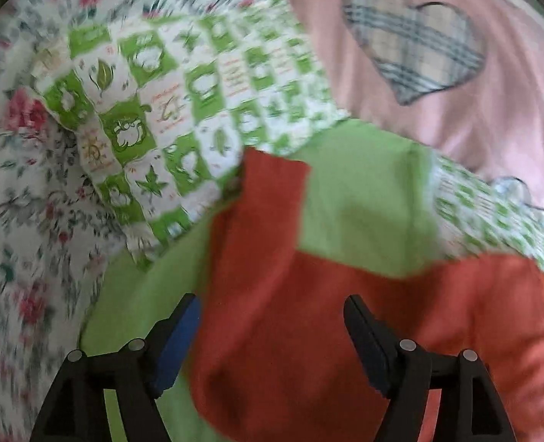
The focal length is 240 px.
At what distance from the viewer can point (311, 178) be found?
0.278 metres

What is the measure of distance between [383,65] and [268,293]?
1.115 feet

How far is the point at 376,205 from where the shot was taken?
25.3 centimetres

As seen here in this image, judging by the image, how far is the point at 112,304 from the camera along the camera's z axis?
15.7cm

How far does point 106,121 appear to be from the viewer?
0.141 m

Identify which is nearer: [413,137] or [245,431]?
[245,431]

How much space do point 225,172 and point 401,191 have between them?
0.214 m

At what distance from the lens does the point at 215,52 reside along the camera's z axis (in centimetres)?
17.4

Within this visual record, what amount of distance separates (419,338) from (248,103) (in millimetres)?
256

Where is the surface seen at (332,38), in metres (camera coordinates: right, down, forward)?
(0.089, -0.277, 0.271)

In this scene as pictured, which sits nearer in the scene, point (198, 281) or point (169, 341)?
point (169, 341)

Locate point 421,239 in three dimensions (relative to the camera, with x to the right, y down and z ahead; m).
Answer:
(0.160, 0.018, 0.218)

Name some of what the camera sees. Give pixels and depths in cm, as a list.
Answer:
- sweater (277, 340): 16.0 cm
- green-and-white checked quilt (162, 103): 16.0 cm
- green cloth (353, 206): 25.2 cm

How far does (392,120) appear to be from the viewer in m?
0.312

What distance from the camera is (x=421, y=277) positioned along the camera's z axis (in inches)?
6.93

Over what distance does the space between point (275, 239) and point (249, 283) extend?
0.047 meters

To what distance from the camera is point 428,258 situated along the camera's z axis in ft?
0.674

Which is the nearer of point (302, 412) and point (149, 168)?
point (302, 412)
